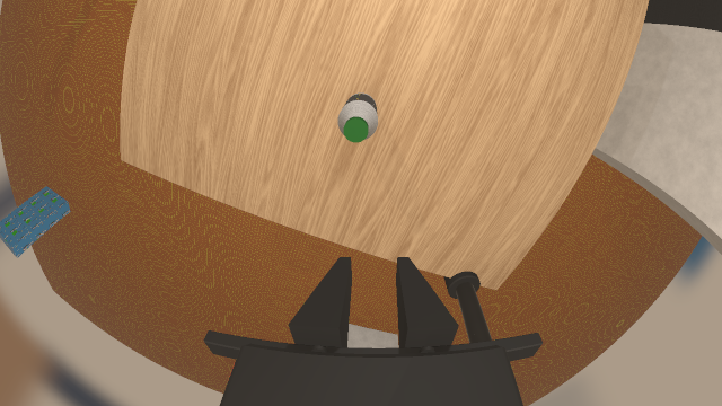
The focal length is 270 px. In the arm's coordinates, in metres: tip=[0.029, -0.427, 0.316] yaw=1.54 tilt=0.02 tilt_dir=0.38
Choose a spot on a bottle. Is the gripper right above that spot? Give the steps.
Bottle: pixel (355, 124)
Going straight down, the gripper lands at: (372, 130)
Error right in the image ≈ -0.020 m
Error up in the image ≈ 0.018 m
Image right, in the arm's axes = (cos(yaw), sin(yaw)) = (cos(1.54), sin(1.54)) = (0.031, 1.000)
Image up, in the arm's axes = (-sin(yaw), cos(yaw)) = (-1.000, 0.031)
Move = error right * image right + error up * image up = -0.020 * (0.031, 1.000) + 0.018 * (-1.000, 0.031) = (-0.019, -0.019) m
Target = tip + move = (0.029, -0.427) + (-0.019, -0.019) = (0.010, -0.446) m
Distance to move = sqrt((-0.019)^2 + (-0.019)^2) = 0.027 m
Lined up (within 0.02 m)? 0.027 >= 0.02, so no
